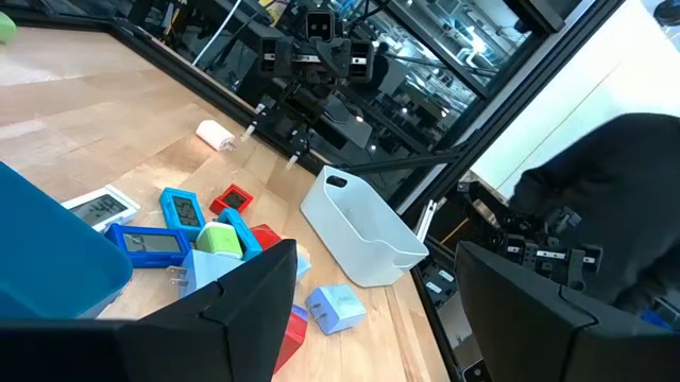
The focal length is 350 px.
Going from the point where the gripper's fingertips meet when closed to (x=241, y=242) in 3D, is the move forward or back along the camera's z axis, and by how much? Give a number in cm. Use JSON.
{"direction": "forward", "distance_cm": 24.2}

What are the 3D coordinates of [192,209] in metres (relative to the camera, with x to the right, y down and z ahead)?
(-0.158, 0.016, 0.361)

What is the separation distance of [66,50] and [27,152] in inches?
10.83

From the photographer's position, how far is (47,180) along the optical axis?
0.947ft

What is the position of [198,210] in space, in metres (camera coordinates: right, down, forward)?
(-0.155, 0.017, 0.366)

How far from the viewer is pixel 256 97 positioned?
1.083 metres

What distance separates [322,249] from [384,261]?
3.75 inches

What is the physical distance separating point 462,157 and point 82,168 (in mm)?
681

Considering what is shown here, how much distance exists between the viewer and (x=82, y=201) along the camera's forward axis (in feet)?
0.924

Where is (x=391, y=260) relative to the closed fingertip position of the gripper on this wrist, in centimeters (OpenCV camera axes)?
(5.8, 7.3, 37.2)

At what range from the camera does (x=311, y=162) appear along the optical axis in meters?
0.759

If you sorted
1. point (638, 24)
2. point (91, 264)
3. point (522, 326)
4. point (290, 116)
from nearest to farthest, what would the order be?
point (522, 326)
point (91, 264)
point (290, 116)
point (638, 24)

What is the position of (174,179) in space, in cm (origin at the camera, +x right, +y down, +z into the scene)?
(-20.2, -1.8, 41.2)

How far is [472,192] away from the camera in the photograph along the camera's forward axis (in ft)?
2.663

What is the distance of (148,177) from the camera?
380 mm

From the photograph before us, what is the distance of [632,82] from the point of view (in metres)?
2.774

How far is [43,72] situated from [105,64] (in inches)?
5.40

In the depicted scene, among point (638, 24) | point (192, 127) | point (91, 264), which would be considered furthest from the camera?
point (638, 24)

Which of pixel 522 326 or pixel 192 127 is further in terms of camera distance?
pixel 192 127

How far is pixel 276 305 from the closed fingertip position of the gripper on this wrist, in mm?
37

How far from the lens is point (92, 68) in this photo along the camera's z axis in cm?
49.3

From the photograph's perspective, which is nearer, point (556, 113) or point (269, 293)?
point (269, 293)

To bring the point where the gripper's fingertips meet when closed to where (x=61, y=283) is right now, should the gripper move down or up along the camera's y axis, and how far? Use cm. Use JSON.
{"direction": "down", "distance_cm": 3.5}

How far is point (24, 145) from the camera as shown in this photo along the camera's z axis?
0.994 ft

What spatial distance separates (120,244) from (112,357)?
0.284 meters

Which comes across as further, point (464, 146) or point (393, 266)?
point (464, 146)

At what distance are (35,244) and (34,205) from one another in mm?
25
